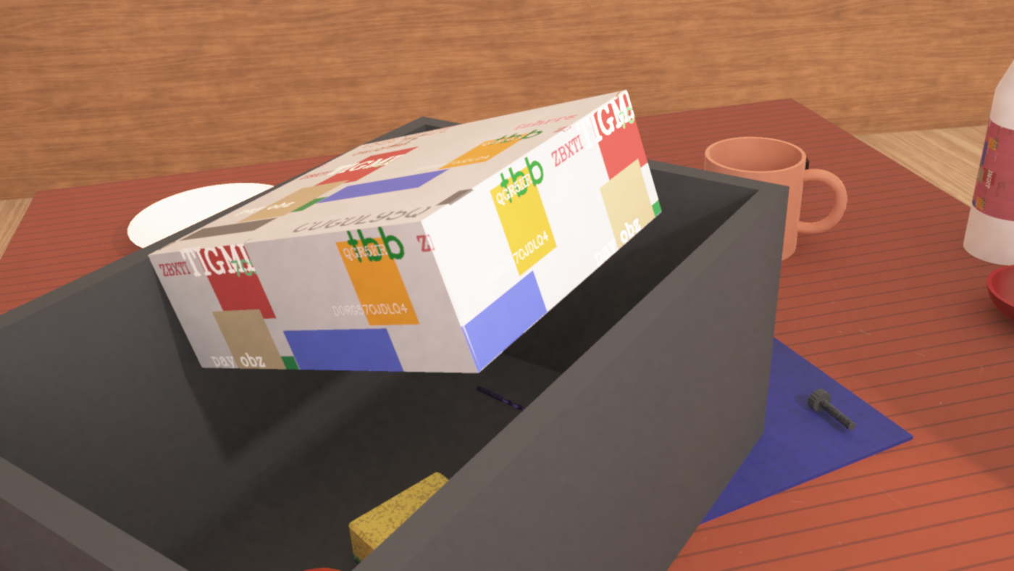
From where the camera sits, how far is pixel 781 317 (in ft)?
2.400

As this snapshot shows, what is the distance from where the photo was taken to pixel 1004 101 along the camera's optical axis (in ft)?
2.428

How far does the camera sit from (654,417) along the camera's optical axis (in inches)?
17.10

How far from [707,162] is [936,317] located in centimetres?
21.8

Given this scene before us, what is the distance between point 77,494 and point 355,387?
20.5 centimetres

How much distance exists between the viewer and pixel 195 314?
0.482m

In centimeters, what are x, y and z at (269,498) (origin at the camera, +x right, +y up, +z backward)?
(-14.2, -12.8, -56.7)

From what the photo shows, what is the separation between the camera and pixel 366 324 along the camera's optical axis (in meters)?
0.404

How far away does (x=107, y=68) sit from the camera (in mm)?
2840

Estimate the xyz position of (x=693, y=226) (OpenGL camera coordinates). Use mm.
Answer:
(109, 35, -554)

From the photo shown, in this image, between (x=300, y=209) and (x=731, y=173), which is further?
(x=731, y=173)

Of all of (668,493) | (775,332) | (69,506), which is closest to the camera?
(69,506)

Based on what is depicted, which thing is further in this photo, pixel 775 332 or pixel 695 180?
pixel 775 332

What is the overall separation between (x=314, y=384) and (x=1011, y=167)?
56.4 cm

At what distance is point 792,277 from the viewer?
78.4cm

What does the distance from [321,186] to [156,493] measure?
0.635 feet

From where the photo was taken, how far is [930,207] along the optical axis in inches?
35.03
